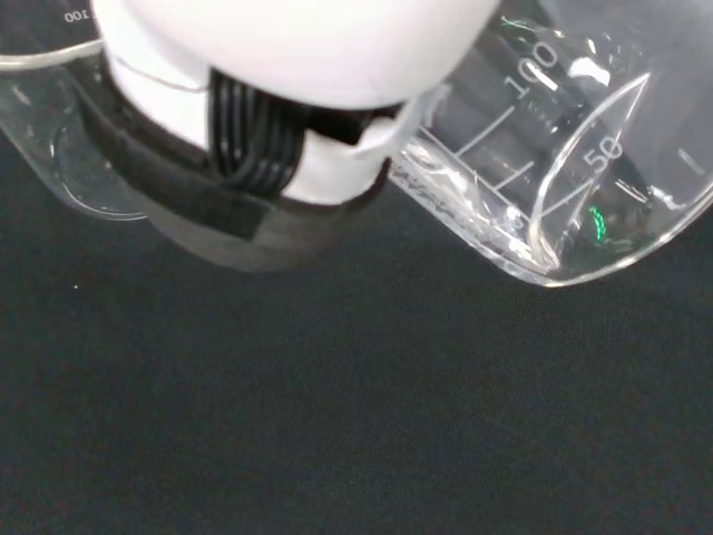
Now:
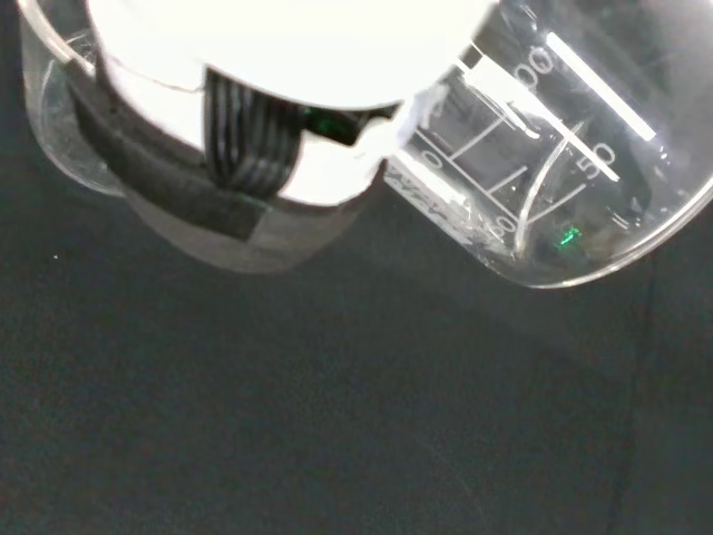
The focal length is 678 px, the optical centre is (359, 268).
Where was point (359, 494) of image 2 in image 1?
[430, 488]
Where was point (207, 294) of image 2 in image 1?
[225, 296]
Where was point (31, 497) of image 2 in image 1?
[68, 521]
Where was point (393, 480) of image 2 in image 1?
[471, 469]
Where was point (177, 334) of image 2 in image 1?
[199, 340]
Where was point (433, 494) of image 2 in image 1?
[528, 481]
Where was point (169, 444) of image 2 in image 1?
[203, 453]
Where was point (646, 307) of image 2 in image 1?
out of view
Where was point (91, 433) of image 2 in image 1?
[122, 449]
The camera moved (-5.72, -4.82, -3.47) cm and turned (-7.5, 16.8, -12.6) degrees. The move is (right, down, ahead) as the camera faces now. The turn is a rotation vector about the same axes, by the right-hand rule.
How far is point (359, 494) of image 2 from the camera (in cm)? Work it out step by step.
Same point in image 1: (430, 488)
Lens distortion: small
With the camera's turn undone = (430, 488) rotated by (7.5, -16.8, 12.6) degrees = (192, 385)
Parallax in x = 192 - 359 = -167 px
Pixels from centre = 192 - 359 = -167 px
Depth = (focal length * move right - pixels from centre * move ahead) / parallax = (678 * (-5.72) - (-167) * (-3.47)) / (-167) = (-3878.16 - 579.49) / (-167) = -4457.65 / (-167) = 26.7 cm
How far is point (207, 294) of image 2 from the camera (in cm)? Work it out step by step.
Same point in image 1: (225, 296)
Lens distortion: small
With the camera's turn undone = (225, 296) rotated by (7.5, -16.8, 12.6) degrees = (6, 148)
Parallax in x = 6 - 207 = -201 px
Pixels from centre = 6 - 359 = -353 px
Depth = (focal length * move right - pixels from centre * move ahead) / parallax = (678 * (-5.72) - (-353) * (-3.47)) / (-201) = (-3878.16 - 1224.91) / (-201) = -5103.07 / (-201) = 25.4 cm
